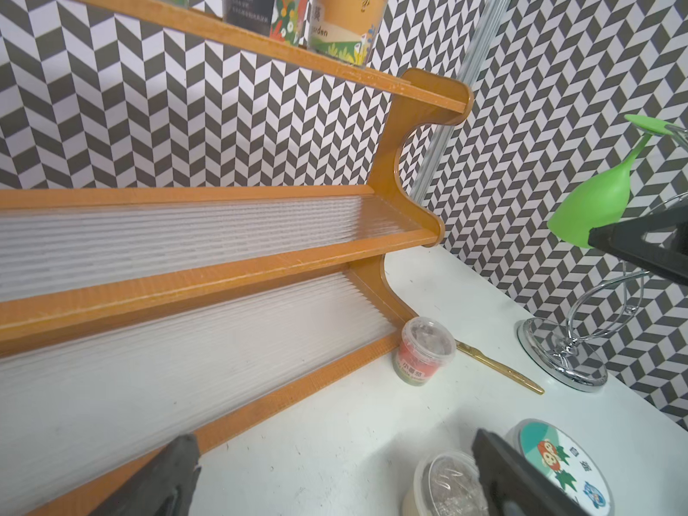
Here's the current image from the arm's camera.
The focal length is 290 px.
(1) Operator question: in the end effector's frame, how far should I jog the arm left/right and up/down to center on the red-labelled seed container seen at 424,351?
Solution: 13.2 centimetres right and 15.2 centimetres down
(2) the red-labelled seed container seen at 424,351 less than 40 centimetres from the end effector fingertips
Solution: yep
